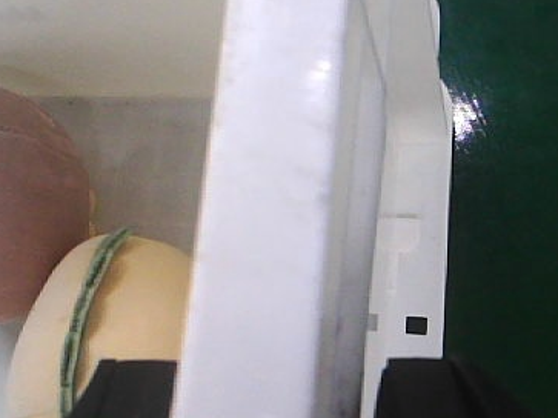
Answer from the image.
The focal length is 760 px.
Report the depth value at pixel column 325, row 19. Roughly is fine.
Maybe 4 inches.
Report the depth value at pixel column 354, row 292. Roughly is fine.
Maybe 4 inches.
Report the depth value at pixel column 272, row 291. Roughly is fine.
Maybe 3 inches.
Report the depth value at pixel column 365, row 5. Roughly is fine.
Maybe 4 inches.
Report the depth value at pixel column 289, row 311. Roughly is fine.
Maybe 3 inches.
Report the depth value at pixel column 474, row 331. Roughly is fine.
Maybe 12 inches.
